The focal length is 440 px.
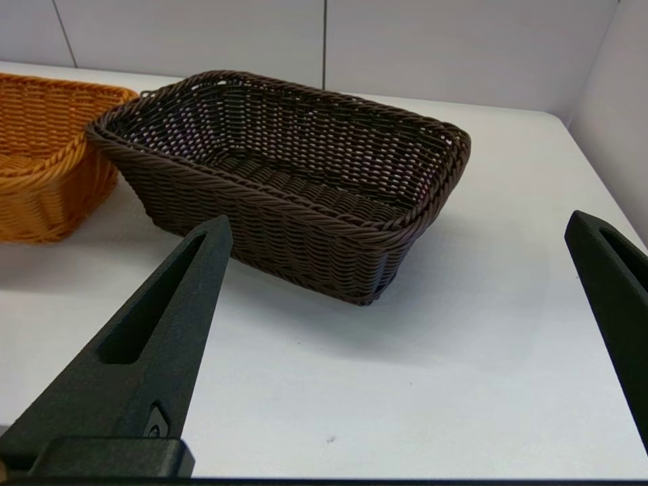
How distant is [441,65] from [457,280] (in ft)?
1.359

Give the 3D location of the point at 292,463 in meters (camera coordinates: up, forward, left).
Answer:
(-0.127, 0.251, 0.018)

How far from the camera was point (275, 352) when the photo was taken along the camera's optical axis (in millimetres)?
313

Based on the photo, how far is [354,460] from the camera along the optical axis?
0.826ft

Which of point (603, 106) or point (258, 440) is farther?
point (603, 106)

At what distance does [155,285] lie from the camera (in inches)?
3.70

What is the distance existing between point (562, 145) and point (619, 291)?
1.906ft

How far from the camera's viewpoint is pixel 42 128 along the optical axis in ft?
1.612

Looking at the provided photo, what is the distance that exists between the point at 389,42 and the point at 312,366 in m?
0.520

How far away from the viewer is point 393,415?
0.273 m

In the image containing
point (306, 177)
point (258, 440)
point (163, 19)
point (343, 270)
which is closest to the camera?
point (258, 440)

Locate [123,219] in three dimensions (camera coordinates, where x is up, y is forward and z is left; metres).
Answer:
(0.022, 0.434, 0.192)

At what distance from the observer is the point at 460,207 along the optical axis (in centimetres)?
45.9

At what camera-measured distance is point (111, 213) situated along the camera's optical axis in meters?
0.442

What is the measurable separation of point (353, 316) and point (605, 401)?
18.4 cm

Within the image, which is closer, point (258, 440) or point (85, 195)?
point (258, 440)

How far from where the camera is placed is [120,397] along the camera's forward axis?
70mm

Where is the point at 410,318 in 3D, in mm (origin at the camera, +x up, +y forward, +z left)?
(-59, 336, -68)

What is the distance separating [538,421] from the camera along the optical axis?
0.878ft

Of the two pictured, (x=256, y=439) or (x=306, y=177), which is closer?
(x=256, y=439)

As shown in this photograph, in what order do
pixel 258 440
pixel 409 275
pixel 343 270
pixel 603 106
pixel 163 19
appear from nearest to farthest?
pixel 258 440 → pixel 343 270 → pixel 409 275 → pixel 603 106 → pixel 163 19

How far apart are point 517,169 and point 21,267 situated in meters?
0.527

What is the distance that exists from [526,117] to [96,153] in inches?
23.09
